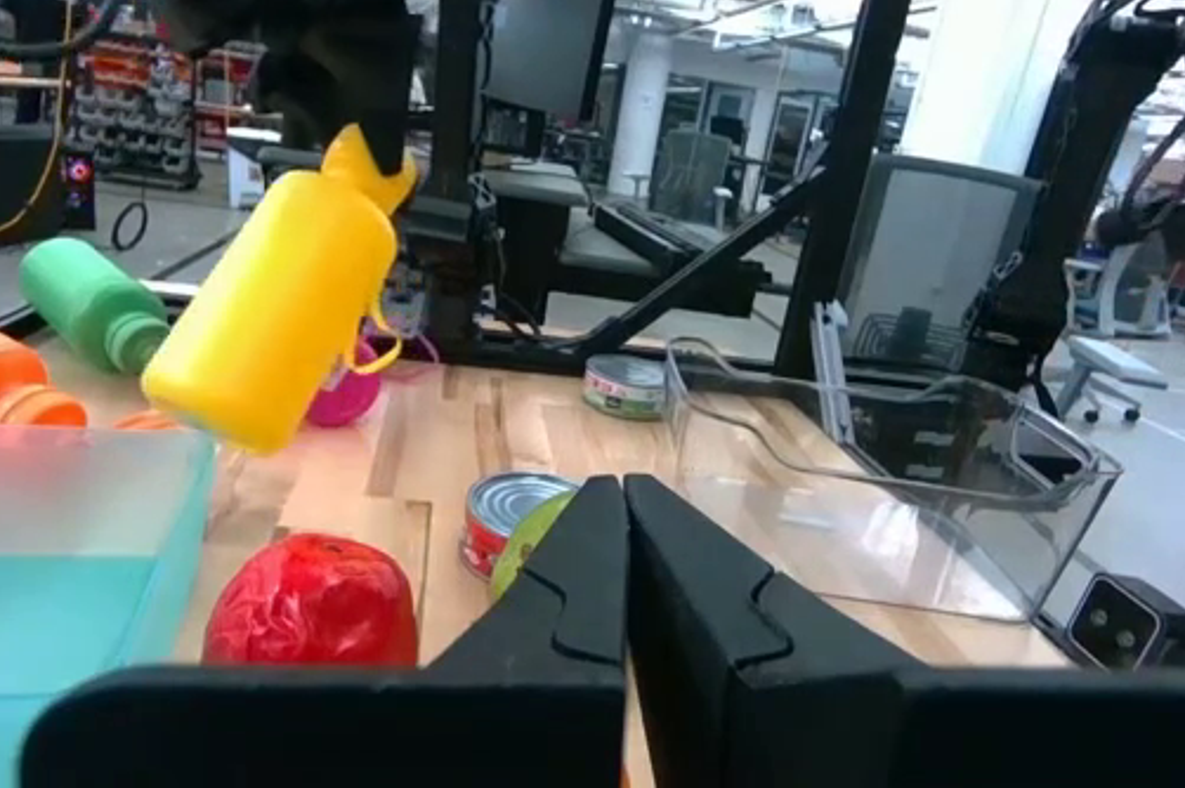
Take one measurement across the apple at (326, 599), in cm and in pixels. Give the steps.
True span ≈ 7.1 cm
Opposite edges: (221, 597), (412, 601)
Apparent span = sqrt((412 - 221)^2 + (601 - 597)^2) = 191 px
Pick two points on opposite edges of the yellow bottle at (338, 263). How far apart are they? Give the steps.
True span ≈ 17.8 cm
Opposite edges: (219, 435), (411, 160)
Apparent span = sqrt((411 - 219)^2 + (435 - 160)^2) = 335 px
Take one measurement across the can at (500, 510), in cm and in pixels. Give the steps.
True span ≈ 6.7 cm
Opposite edges: (461, 551), (537, 473)
Apparent span = sqrt((537 - 461)^2 + (551 - 473)^2) = 109 px
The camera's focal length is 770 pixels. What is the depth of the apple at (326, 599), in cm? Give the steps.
Distance = focal length * true span / apparent span = 770 * 7.1 / 191 = 28.6 cm
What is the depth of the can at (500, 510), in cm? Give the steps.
Distance = focal length * true span / apparent span = 770 * 6.7 / 109 = 47.3 cm
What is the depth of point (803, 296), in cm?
78.4
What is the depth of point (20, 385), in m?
0.450
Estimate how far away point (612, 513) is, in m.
0.091
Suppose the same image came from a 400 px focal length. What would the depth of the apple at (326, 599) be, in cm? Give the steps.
Distance = focal length * true span / apparent span = 400 * 7.1 / 191 = 14.9 cm
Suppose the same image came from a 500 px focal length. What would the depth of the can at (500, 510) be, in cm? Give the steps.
Distance = focal length * true span / apparent span = 500 * 6.7 / 109 = 30.7 cm
